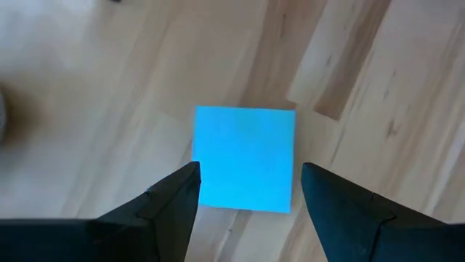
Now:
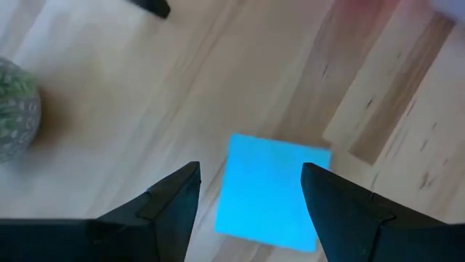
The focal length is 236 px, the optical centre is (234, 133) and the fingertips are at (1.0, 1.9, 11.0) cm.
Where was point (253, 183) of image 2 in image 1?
[224, 152]
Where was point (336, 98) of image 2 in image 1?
[296, 59]
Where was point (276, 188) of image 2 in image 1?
[247, 154]
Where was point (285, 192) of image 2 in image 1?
[255, 157]
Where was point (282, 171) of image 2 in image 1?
[250, 136]
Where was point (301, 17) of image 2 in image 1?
out of view
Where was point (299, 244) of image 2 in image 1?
[275, 208]
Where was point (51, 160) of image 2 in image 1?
[23, 157]
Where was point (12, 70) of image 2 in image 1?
out of view
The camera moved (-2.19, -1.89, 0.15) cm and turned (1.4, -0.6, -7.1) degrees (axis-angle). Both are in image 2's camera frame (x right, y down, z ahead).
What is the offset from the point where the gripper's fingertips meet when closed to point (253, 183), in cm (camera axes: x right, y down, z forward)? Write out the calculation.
Match in image 1: (224, 152)
Lens distortion: small
Corrected for the turn = (224, 152) rotated by (-1.4, 0.6, 7.1) degrees = (224, 157)
Parallax in x = 224 - 253 = -29 px
Pixels from centre = 224 - 234 = -10 px
Depth = (focal length * move right - pixels from centre * move ahead) / parallax = (236 * (-2.19) - (-10) * 0.15) / (-29) = (-516.84 - (-1.5)) / (-29) = -515.34 / (-29) = 17.8 cm
Right of the camera = (x - centre x) * depth / focal length = (253 - 234) * 17.8 / 236 = 1.4 cm
Down from the camera = (y - centre y) * depth / focal length = (183 - 133) * 17.8 / 236 = 3.8 cm
From the fingertips = (right, down, depth) - fingertips = (1.4, 3.8, 17.8) - (1.0, 1.9, 11.0) = (0.4, 1.9, 6.8) cm
Is that point where the fingertips would close? no
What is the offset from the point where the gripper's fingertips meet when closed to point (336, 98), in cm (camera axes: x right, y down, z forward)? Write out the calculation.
Match in image 1: (296, 59)
Lens distortion: small
Corrected for the turn = (296, 59) rotated by (-1.4, 0.6, 7.1) degrees = (306, 73)
Parallax in x = 306 - 336 = -30 px
Pixels from centre = 306 - 234 = 72 px
Depth = (focal length * move right - pixels from centre * move ahead) / parallax = (236 * (-2.19) - 72 * 0.15) / (-30) = (-516.84 - 10.8) / (-30) = -527.64 / (-30) = 17.6 cm
Right of the camera = (x - centre x) * depth / focal length = (336 - 234) * 17.6 / 236 = 7.6 cm
Down from the camera = (y - centre y) * depth / focal length = (98 - 133) * 17.6 / 236 = -2.6 cm
From the fingertips = (right, down, depth) - fingertips = (7.6, -2.6, 17.6) - (1.0, 1.9, 11.0) = (6.6, -4.5, 6.6) cm
Is that point where the fingertips would close? no
